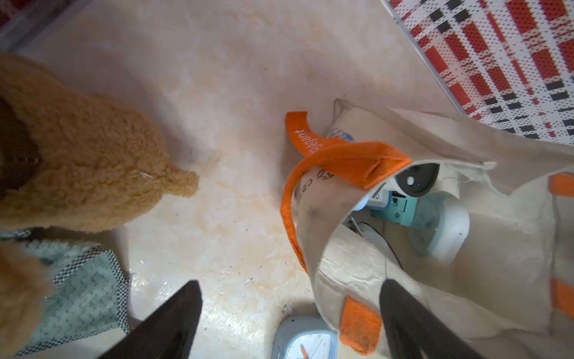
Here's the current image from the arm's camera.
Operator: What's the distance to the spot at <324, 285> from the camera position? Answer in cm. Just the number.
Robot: 18.3
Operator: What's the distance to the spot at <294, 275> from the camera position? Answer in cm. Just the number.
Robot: 31.9
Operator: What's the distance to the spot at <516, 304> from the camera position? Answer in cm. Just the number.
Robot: 23.3
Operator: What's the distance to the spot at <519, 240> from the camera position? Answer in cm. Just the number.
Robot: 27.3
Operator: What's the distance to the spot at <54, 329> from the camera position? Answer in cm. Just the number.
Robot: 20.2
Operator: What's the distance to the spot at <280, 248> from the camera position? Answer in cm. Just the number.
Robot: 31.0
